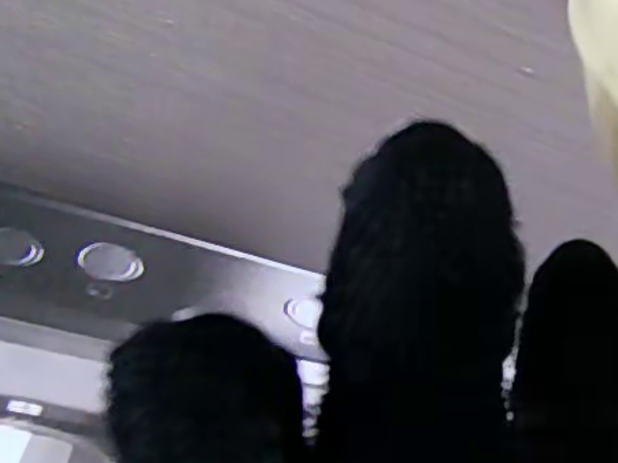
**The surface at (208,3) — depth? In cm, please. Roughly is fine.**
About 21 centimeters from the camera.

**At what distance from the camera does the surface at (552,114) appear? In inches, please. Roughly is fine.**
8 inches from the camera.

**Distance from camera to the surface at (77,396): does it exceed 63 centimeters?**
no

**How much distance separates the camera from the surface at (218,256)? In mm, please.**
415 millimeters or so.

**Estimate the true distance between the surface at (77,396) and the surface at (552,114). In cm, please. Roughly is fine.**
Somewhere around 26 centimeters.

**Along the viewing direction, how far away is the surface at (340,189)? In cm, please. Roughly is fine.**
30 centimeters from the camera.

